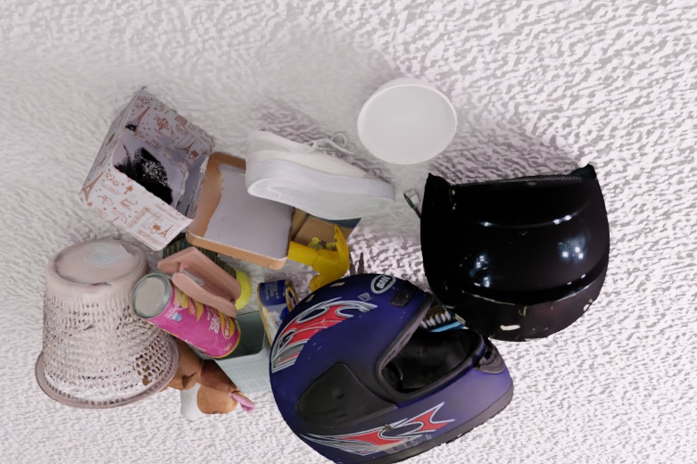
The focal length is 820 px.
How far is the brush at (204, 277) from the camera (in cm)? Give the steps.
Edge pixels: (164, 256), (237, 314)
Actual size across the view ~ 13.2 cm
Size in pixels = sqrt((237 - 164)**2 + (314 - 256)**2) = 93 px
Distance = focal length * actual size / size in pixels = 820 * 13.2 / 93 = 116.4 cm
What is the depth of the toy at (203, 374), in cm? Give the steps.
Edge pixels: (175, 339), (244, 411)
Actual size across the view ~ 16.9 cm
Size in pixels = sqrt((244 - 175)**2 + (411 - 339)**2) = 100 px
Distance = focal length * actual size / size in pixels = 820 * 16.9 / 100 = 138.6 cm
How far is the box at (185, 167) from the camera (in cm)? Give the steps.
Edge pixels: (105, 135), (285, 264)
Actual size across the view ~ 28.7 cm
Size in pixels = sqrt((285 - 105)**2 + (264 - 135)**2) = 221 px
Distance = focal length * actual size / size in pixels = 820 * 28.7 / 221 = 106.5 cm
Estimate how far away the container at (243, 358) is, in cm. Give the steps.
Edge pixels: (246, 311), (248, 396)
Actual size across the view ~ 13.8 cm
Size in pixels = sqrt((248 - 246)**2 + (396 - 311)**2) = 85 px
Distance = focal length * actual size / size in pixels = 820 * 13.8 / 85 = 133.1 cm
